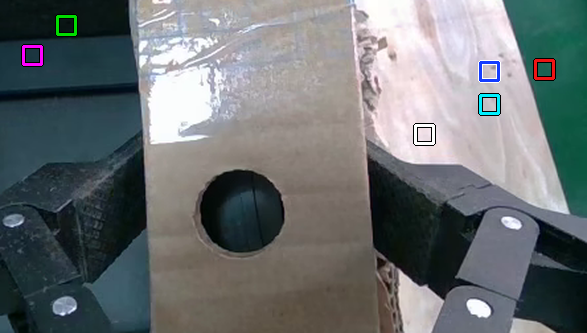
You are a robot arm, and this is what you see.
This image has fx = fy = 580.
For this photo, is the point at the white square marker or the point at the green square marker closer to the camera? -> The point at the green square marker.
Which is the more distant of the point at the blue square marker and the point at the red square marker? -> The point at the red square marker.
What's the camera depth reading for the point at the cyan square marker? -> 1142 mm.
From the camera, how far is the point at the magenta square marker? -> 402 mm.
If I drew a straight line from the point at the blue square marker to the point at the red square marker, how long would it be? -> 261 mm.
